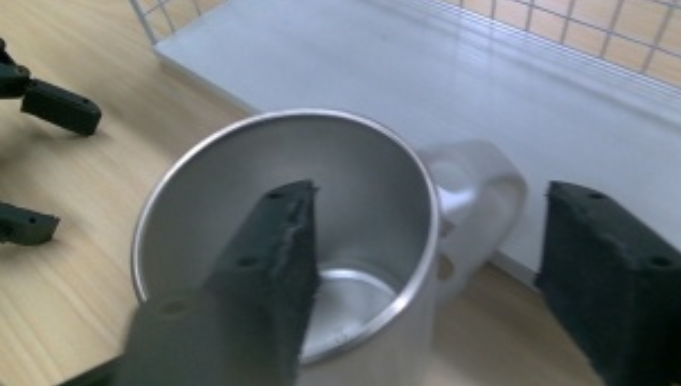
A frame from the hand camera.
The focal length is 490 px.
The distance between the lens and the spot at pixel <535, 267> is 20.9 cm.
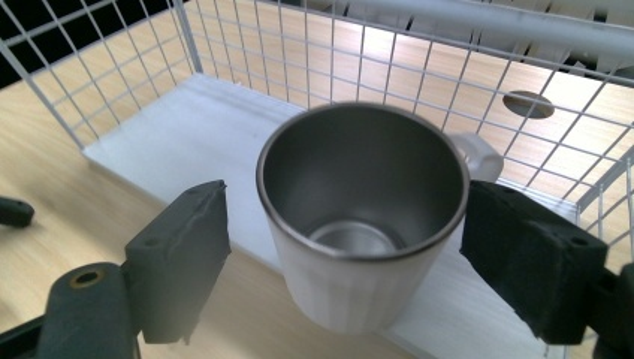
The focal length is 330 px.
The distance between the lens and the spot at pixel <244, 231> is 23.5 cm.
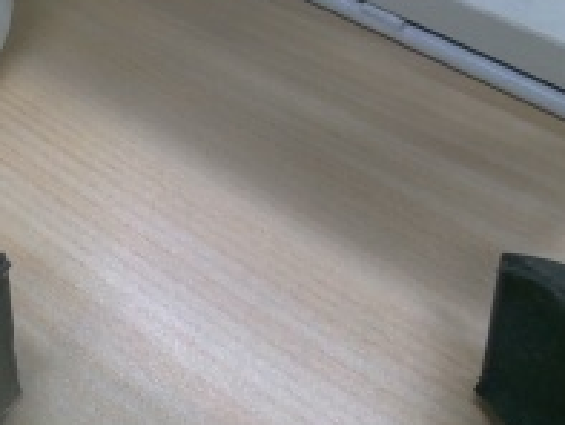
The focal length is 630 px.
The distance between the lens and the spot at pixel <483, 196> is 12.9 cm.
